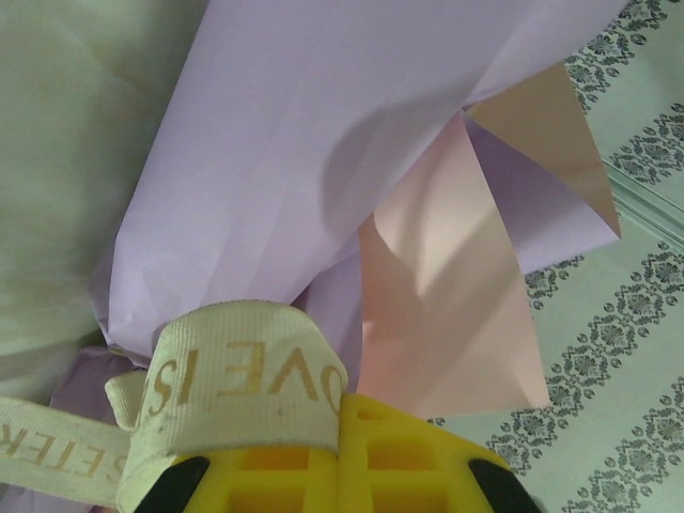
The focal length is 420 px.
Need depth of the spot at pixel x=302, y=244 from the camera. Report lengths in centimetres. 11.3
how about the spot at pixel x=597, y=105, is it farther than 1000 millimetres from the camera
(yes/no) No.
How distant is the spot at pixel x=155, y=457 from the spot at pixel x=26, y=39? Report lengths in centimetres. 9.3
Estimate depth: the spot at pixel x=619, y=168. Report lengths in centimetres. 60.9
